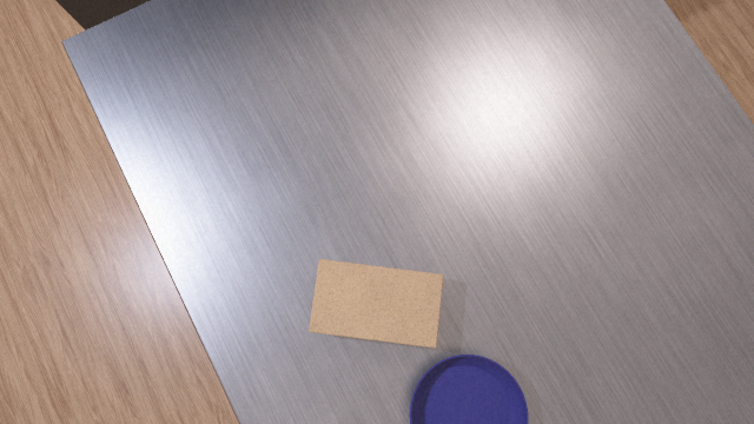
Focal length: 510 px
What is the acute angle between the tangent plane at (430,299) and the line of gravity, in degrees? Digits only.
90

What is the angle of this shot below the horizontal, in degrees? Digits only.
79

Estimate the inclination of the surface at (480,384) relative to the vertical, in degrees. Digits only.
90

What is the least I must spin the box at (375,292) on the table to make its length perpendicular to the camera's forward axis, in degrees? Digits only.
7

